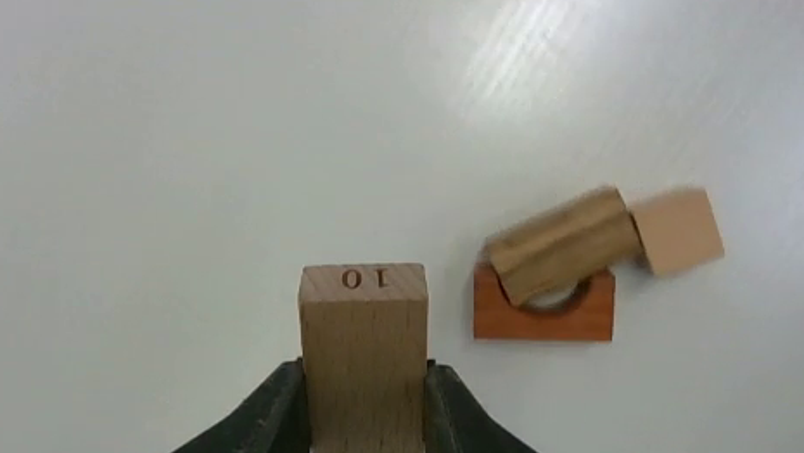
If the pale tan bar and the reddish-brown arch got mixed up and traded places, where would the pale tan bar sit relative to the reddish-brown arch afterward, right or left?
Right.
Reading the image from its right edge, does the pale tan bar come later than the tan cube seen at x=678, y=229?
Yes.
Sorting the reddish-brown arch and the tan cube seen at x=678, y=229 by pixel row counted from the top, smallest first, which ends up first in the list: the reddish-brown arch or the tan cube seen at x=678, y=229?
The tan cube.
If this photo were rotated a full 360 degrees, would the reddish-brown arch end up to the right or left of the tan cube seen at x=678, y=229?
Left.
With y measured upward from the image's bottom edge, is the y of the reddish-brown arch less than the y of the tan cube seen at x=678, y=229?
Yes.
